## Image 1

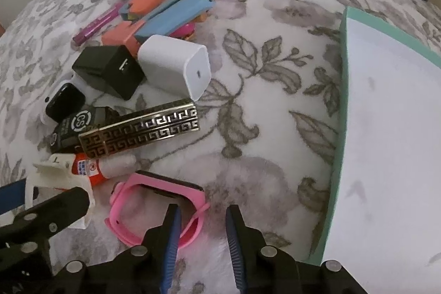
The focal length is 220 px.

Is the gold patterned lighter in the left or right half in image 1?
left
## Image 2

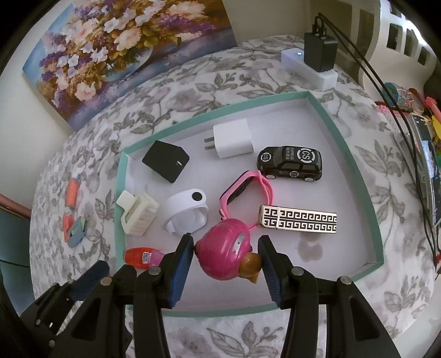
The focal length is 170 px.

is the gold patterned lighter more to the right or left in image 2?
right
